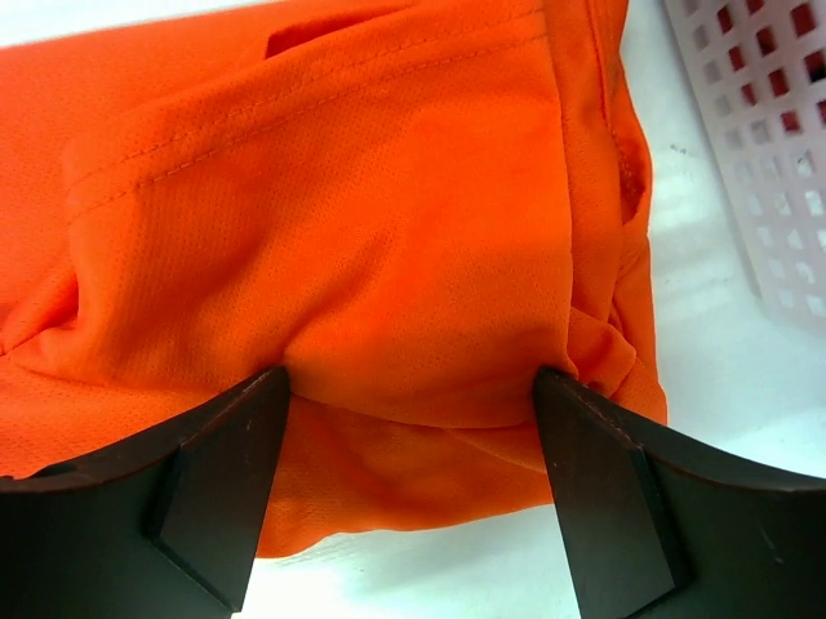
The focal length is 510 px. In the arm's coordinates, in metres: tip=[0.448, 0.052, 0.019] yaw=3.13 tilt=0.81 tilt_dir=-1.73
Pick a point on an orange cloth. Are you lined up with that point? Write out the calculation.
Orange cloth: pixel (385, 199)
Spot straight below the gripper: (408, 378)
Offset right in the image ≈ -0.008 m
Offset up in the image ≈ 0.050 m
Image right, in the arm's axes = (cos(yaw), sin(yaw)) = (cos(3.13), sin(3.13)) = (-1.000, 0.012)
Image up, in the arm's axes = (-sin(yaw), cos(yaw)) = (-0.012, -1.000)
Move = offset right × image right + offset up × image up = -0.008 × (-1.000, 0.012) + 0.050 × (-0.012, -1.000) = (0.007, -0.050) m
New position = tip + move = (0.448, 0.052) + (0.007, -0.050) = (0.455, 0.002) m
Length of the move = √(0.007² + (-0.050)²) = 0.050 m
Lined up (within 0.02 m)? 0.050 ≥ 0.02, so no
